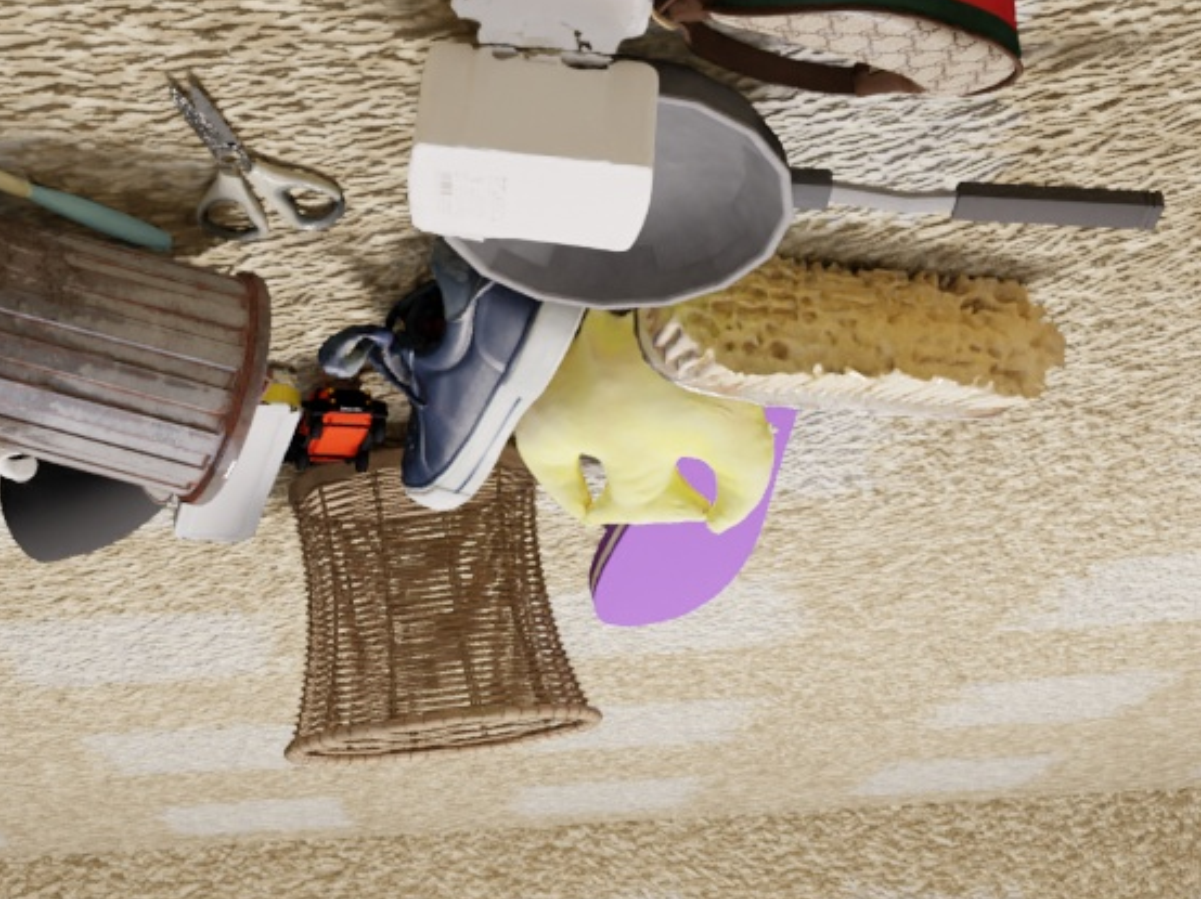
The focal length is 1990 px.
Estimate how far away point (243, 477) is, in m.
1.34
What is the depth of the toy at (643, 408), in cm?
122.6
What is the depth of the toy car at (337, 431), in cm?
131.8
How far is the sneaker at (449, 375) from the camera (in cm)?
119.5
